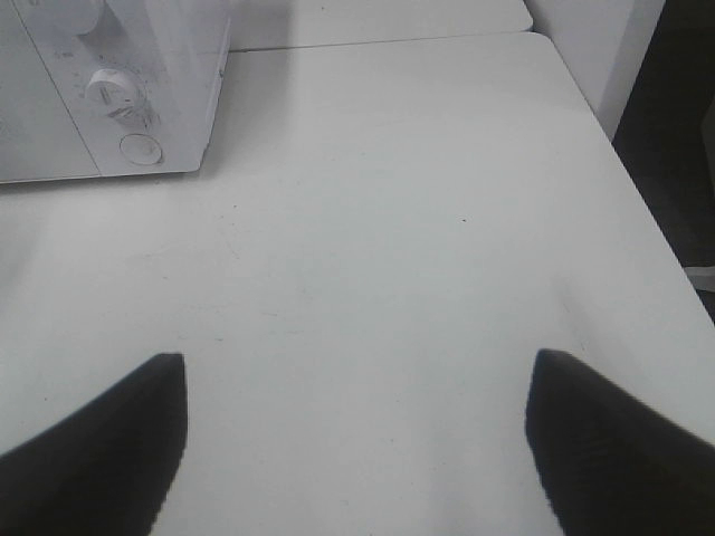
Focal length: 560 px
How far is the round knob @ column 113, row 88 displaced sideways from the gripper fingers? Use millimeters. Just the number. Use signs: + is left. +184
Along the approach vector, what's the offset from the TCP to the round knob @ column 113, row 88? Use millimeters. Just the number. 358
